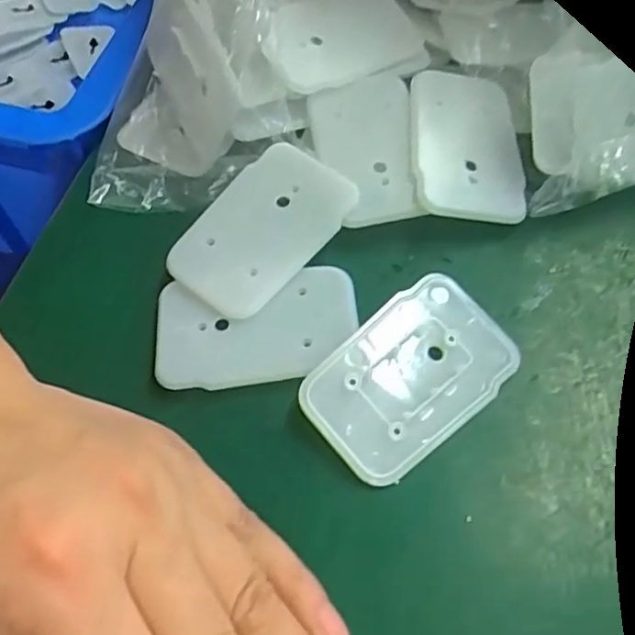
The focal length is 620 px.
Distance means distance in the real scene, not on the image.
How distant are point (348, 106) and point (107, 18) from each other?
35.1 centimetres

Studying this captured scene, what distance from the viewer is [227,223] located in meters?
0.222

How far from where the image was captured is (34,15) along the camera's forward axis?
47.8 cm

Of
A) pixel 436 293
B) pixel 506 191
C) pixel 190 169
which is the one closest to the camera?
pixel 436 293

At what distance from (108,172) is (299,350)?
0.380 ft

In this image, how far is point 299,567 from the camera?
16.9 centimetres

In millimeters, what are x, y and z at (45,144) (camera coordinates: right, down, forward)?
(-117, -75, 266)

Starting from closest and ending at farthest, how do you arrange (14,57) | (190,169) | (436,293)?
(436,293) → (190,169) → (14,57)

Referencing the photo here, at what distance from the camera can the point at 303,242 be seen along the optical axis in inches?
8.59

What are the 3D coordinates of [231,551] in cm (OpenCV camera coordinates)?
(-2.2, 5.9, 15.6)

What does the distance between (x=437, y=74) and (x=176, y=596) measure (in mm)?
204

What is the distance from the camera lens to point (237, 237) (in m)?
0.220

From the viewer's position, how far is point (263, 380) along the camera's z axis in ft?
0.664

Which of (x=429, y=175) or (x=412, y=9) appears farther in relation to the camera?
(x=412, y=9)

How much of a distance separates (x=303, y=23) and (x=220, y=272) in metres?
0.109

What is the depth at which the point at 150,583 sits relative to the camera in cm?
13.4

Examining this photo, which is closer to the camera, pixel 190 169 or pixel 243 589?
pixel 243 589

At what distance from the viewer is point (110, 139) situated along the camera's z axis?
25.8 cm

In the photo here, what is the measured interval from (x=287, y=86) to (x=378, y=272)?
82 millimetres

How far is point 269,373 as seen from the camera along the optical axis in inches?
7.95

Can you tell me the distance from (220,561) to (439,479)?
0.071m

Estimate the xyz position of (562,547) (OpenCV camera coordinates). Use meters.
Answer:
(0.070, 0.066, 0.177)

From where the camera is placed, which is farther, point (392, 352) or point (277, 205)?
point (277, 205)
